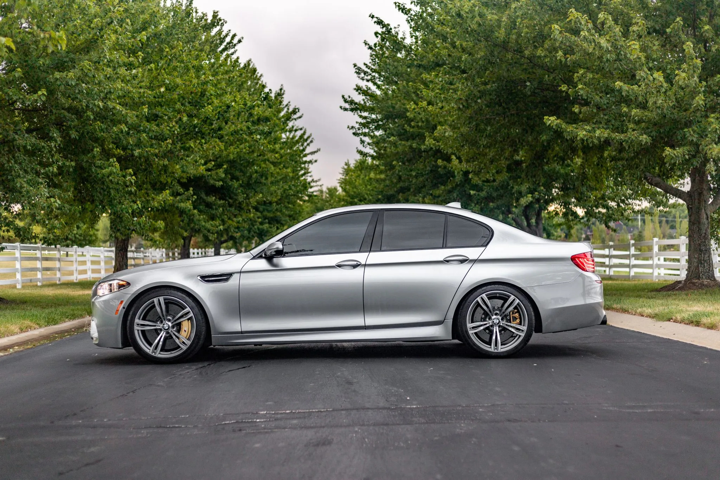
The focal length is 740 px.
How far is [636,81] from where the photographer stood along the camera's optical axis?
599 inches

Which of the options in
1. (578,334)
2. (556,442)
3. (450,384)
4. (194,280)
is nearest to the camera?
(556,442)

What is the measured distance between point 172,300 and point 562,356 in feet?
13.6

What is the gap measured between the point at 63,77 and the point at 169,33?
1329 centimetres

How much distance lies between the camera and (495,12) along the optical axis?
19.3 meters

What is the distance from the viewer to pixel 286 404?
5.57m

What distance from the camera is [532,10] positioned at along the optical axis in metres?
17.6

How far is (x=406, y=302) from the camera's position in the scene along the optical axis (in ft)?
24.8

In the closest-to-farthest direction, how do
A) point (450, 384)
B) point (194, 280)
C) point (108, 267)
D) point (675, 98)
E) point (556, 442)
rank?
1. point (556, 442)
2. point (450, 384)
3. point (194, 280)
4. point (675, 98)
5. point (108, 267)

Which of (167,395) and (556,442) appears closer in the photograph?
(556,442)

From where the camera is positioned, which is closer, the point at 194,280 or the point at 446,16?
the point at 194,280

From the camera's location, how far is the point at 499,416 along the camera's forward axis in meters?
5.12

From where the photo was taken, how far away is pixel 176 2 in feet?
105

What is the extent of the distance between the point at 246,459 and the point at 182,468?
1.15 ft

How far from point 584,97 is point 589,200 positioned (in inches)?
531

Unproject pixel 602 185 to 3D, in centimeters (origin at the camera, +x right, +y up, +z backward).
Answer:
(666, 149, -2036)

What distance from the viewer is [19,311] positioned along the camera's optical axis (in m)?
14.4

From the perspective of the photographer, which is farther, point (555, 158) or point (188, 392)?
point (555, 158)

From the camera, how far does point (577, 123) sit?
15656 mm

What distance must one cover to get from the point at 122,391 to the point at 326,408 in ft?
6.45

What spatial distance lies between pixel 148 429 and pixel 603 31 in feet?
46.1

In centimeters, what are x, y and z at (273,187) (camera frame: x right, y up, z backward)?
(-393, 238, -3369)

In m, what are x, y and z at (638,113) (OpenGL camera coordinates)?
(5.33, 2.42, -14.20)
